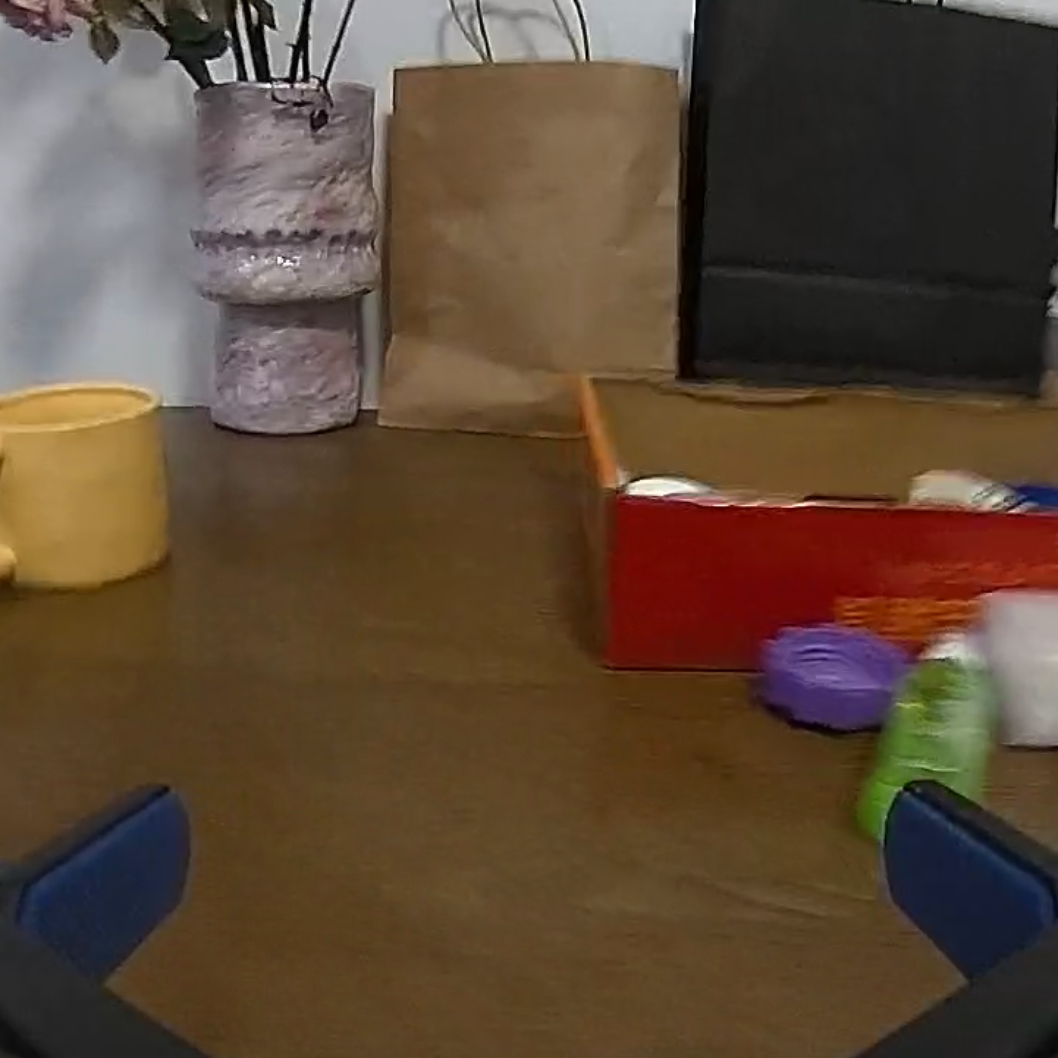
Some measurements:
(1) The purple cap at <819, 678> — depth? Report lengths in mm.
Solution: about 367 mm
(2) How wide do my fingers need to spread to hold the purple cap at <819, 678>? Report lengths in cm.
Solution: about 4.9 cm
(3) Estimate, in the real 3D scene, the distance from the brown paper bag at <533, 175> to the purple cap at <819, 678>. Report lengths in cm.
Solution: about 47.8 cm
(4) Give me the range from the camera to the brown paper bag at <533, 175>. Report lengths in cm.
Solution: about 73.1 cm
